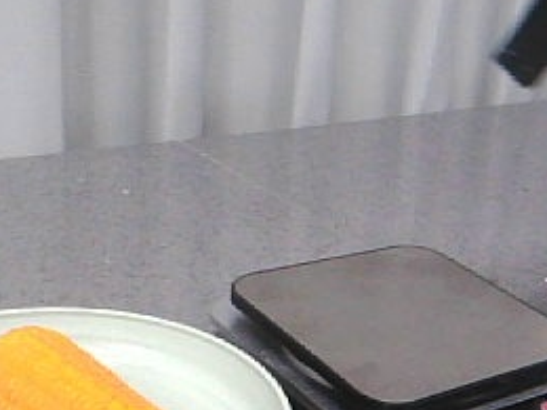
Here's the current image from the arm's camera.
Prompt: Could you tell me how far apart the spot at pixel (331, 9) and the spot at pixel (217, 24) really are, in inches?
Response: Straight line: 3.8 in.

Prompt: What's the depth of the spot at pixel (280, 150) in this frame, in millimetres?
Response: Maybe 852 mm.

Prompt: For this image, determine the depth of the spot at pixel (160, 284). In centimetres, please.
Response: 60.2 cm or so.

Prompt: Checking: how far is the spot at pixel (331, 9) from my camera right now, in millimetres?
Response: Approximately 865 mm.

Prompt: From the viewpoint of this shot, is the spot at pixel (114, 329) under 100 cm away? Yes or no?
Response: Yes.

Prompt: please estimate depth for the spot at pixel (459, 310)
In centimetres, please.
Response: It's about 50.1 cm away.

